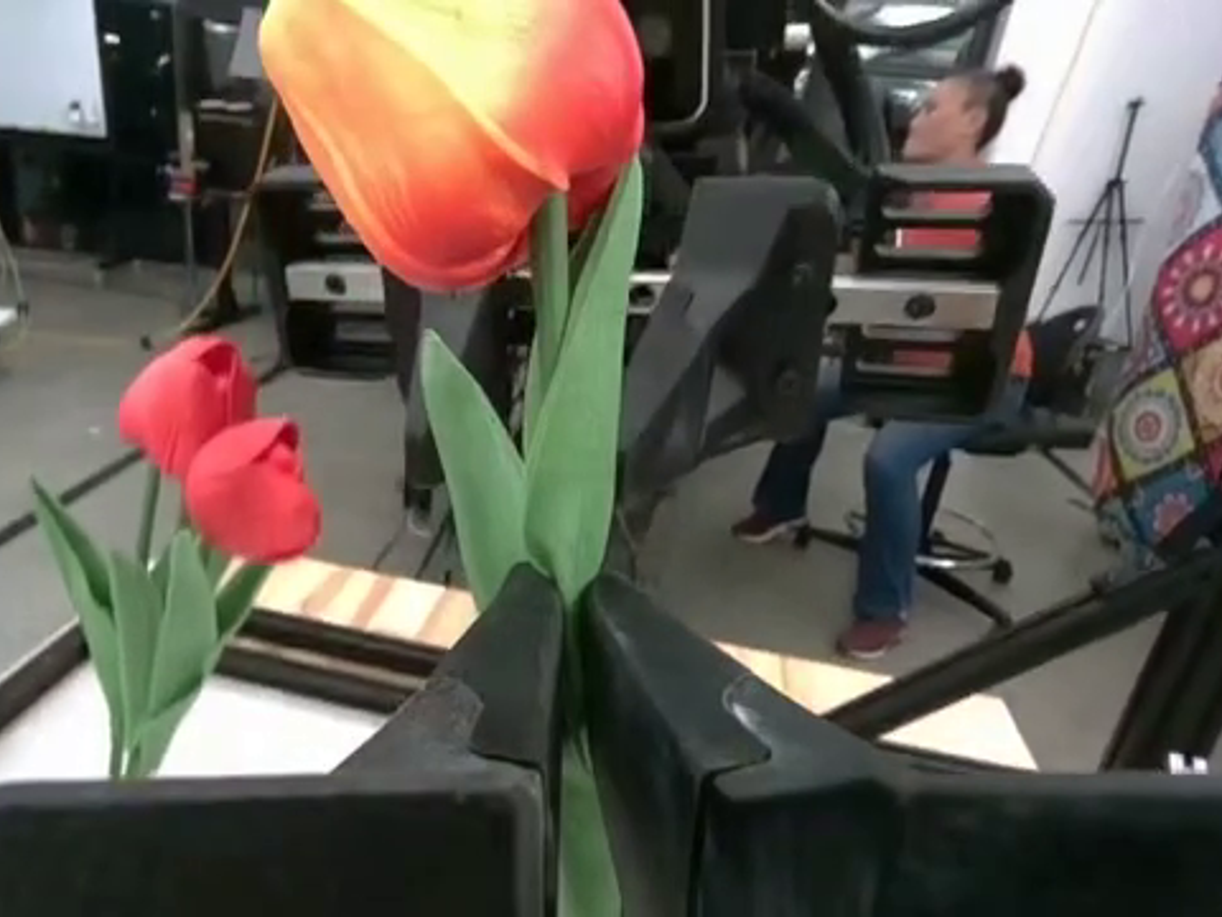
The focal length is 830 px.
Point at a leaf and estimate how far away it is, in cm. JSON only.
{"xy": [574, 436], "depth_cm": 10.0}
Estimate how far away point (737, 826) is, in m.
0.053
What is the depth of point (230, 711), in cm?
59.4
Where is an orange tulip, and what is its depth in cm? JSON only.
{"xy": [462, 100], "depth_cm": 8.5}
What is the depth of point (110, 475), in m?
2.850
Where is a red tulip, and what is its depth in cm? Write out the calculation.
Pixel: (250, 500)
Opposite edges: (231, 429), (269, 561)
Size in the image = sqrt((269 - 231)^2 + (561 - 429)^2) = 137 px
True size: about 4.0 cm
Depth = focal length * true size / size in the image = 830 * 4.0 / 137 = 24.2 cm
